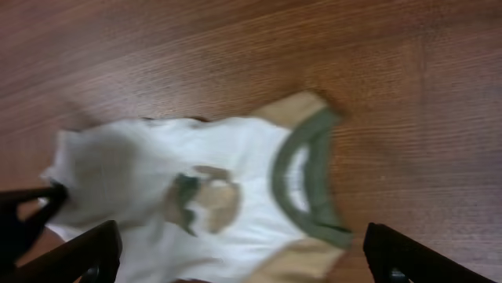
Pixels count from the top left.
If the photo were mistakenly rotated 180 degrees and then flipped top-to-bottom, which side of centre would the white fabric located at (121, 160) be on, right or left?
right
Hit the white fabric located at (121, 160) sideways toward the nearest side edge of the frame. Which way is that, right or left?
left
